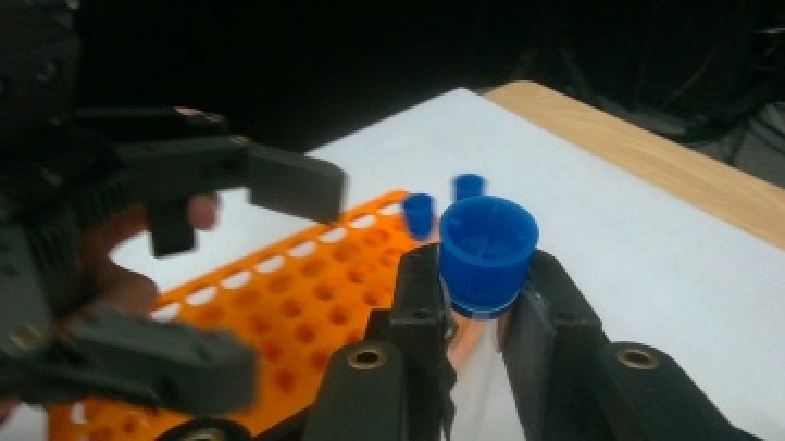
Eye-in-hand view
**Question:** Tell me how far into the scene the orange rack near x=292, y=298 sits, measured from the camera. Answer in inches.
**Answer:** 11.1

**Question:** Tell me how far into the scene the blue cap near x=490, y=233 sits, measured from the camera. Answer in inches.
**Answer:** 2.9

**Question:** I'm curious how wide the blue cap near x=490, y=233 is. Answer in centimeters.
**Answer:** 1.3

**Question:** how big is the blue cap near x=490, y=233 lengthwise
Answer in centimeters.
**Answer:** 2.0

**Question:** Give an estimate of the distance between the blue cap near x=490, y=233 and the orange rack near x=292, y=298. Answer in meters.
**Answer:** 0.228

